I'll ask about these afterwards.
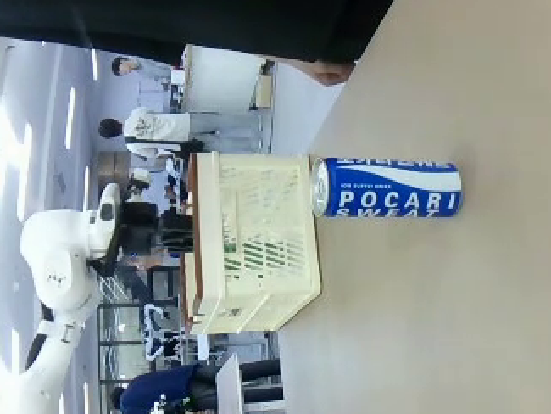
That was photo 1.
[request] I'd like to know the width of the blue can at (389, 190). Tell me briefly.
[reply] About 0.048m across.
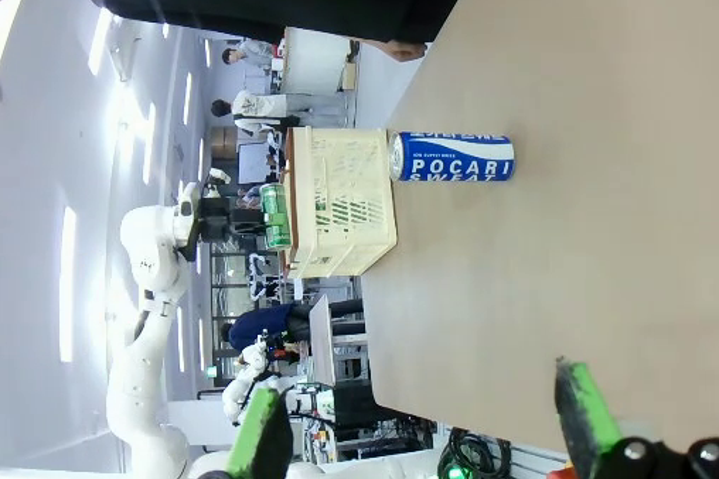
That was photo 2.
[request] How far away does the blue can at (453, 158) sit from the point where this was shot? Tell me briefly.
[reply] About 0.514m.
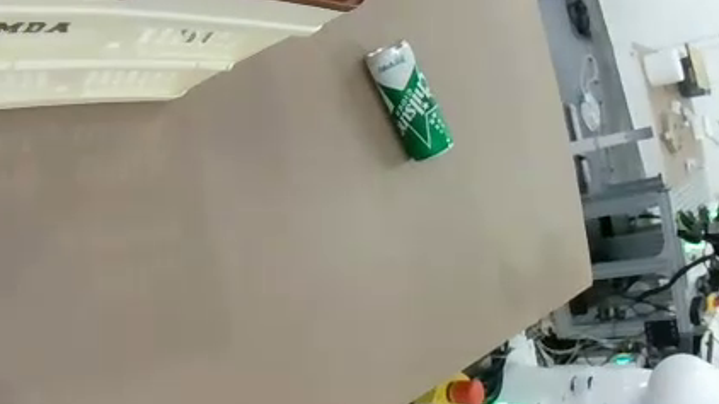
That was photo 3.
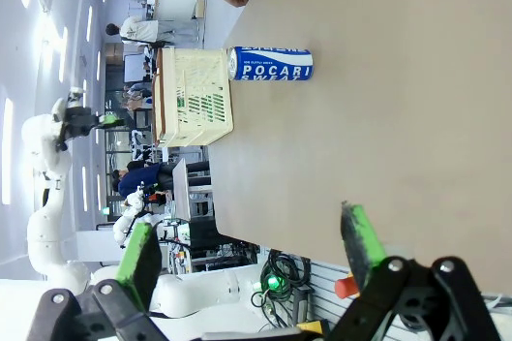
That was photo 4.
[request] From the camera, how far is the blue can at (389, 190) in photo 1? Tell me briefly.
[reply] It's 0.514m away.
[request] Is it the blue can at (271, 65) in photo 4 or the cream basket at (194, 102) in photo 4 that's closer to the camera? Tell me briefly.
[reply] Should be the blue can.
